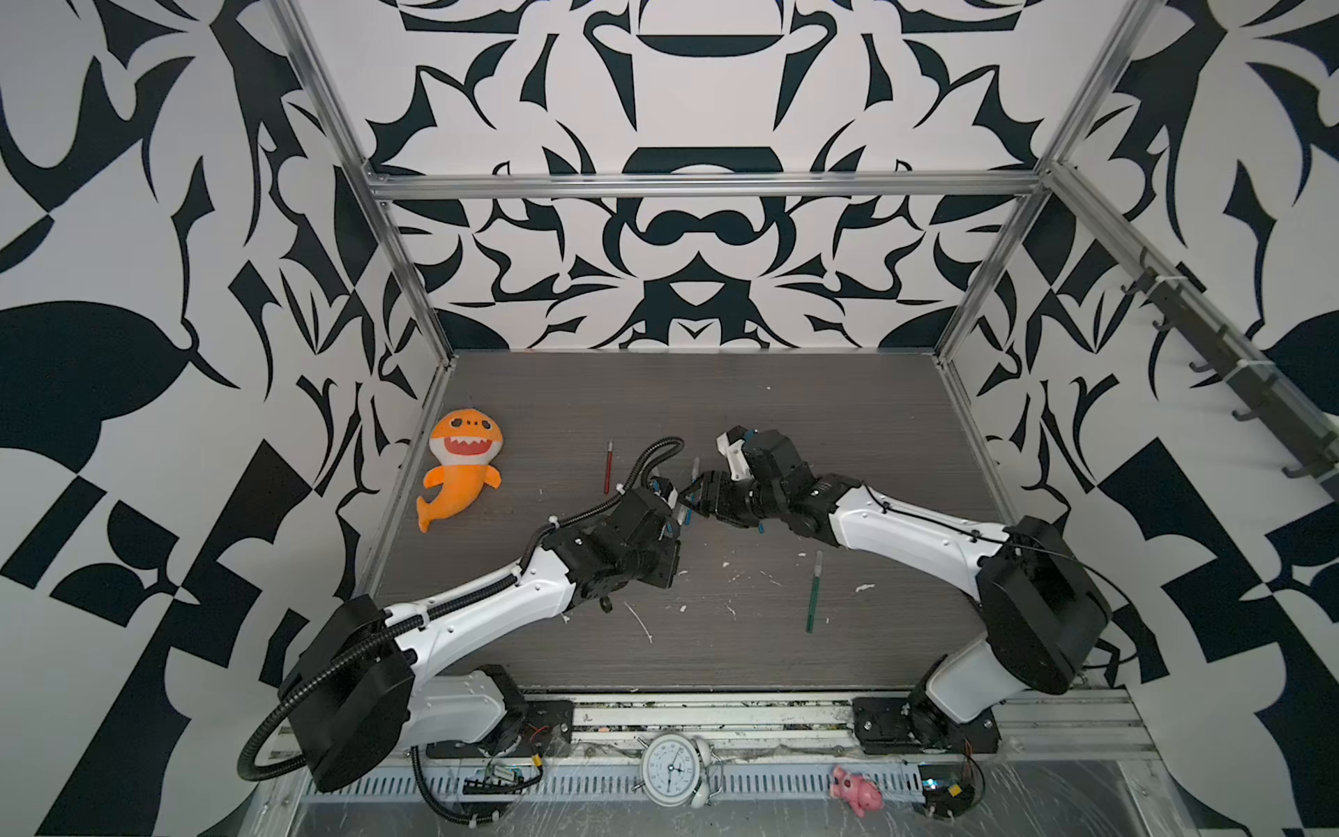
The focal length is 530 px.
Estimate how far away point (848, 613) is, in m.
0.865
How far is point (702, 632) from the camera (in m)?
0.848
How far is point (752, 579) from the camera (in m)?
0.899
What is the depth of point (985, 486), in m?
1.024
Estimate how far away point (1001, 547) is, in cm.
47.9
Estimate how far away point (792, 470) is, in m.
0.681
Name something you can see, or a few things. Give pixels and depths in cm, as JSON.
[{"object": "red knife", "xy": [607, 478], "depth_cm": 101.2}, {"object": "black corrugated cable", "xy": [515, 575], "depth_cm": 52.0}, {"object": "orange shark plush toy", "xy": [464, 443], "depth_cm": 96.6}, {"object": "green knife", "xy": [816, 579], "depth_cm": 89.4}]
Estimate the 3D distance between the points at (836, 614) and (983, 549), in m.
0.430
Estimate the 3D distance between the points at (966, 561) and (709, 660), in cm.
47.0
